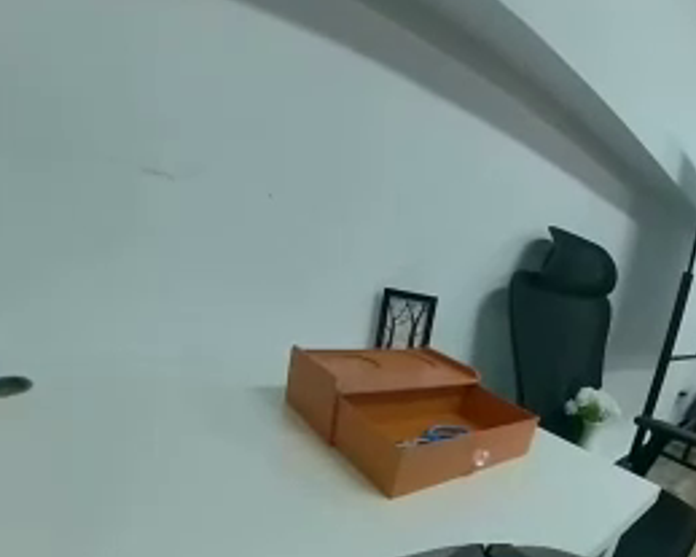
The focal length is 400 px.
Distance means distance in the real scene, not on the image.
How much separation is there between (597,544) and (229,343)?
662mm

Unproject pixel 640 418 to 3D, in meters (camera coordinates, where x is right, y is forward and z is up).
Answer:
(0.962, 1.060, -0.454)

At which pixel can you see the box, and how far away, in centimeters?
(404, 418), 56.4 centimeters

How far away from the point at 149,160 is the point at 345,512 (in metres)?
0.584

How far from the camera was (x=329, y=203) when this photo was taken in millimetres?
808

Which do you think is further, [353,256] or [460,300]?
[460,300]

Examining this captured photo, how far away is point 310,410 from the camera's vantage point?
1.766 feet

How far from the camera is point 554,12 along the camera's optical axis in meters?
0.778

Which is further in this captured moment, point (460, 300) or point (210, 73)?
point (460, 300)

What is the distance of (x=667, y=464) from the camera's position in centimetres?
206.2

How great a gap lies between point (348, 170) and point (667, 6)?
1347mm

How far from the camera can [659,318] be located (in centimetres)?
181.8

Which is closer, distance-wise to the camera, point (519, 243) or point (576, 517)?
point (576, 517)

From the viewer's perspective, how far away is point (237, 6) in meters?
0.662

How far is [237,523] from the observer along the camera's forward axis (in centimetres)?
31.7

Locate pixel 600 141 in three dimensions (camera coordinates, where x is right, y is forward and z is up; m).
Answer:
(0.813, 1.192, 0.504)

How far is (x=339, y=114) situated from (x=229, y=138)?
0.686 feet

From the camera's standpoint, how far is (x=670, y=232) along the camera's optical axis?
1.685 meters
